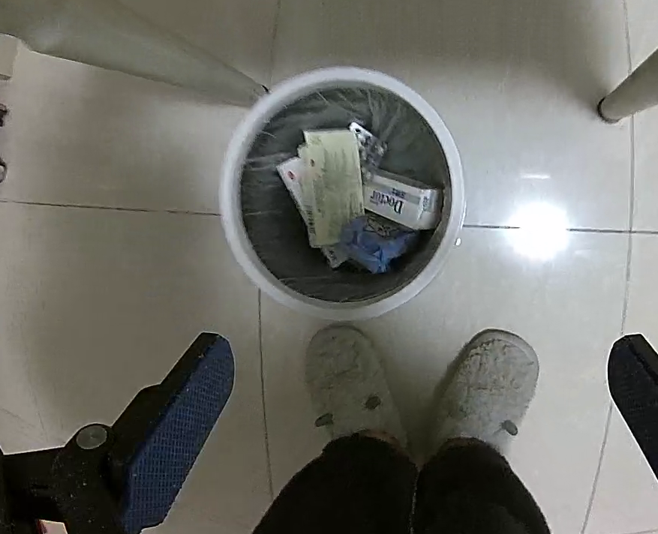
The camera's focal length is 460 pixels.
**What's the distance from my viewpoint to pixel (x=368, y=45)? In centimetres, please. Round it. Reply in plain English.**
Its depth is about 44cm.

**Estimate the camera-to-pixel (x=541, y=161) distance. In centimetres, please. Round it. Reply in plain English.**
I'd estimate 40cm.

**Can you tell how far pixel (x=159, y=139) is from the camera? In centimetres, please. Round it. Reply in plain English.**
Its depth is about 53cm.

